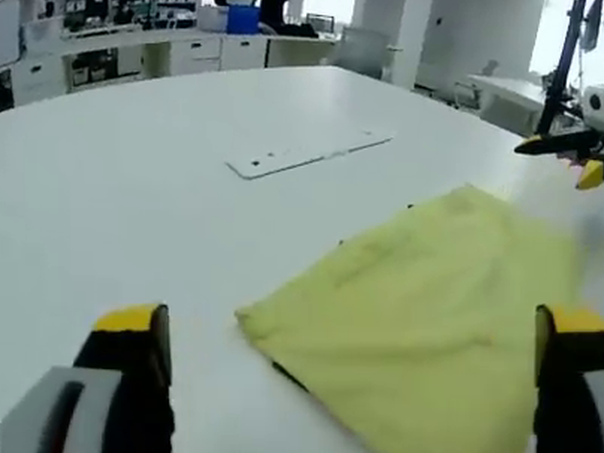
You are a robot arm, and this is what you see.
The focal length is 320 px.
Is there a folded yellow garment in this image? Yes.
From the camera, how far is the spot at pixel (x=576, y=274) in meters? Approx. 0.254 meters.
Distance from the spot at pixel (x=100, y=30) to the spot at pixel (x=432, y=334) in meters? Approx. 4.637 meters.
